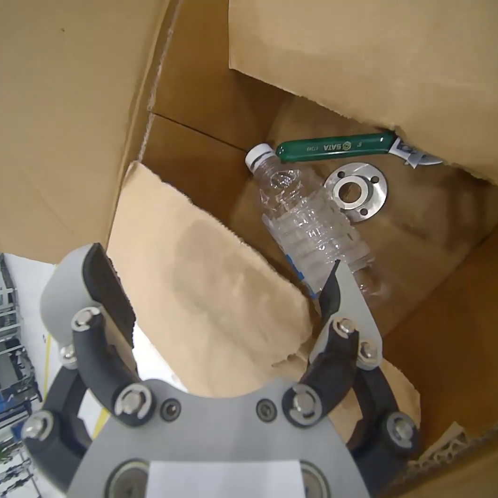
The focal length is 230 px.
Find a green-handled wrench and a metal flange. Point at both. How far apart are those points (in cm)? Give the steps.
Green-handled wrench: at (334, 146), depth ≈ 21.3 cm
Metal flange: at (354, 190), depth ≈ 21.7 cm
Gap in the image plane ≈ 4.7 cm
Depth gap = 21.7 − 21.3 = 0.4 cm
Straight-line distance = √(gap in the image plane² + depth gap²) = √(4.7² + 0.4²) = 4.7 cm
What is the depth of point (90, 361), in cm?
6.9
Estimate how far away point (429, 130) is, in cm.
10.8
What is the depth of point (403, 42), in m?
0.094
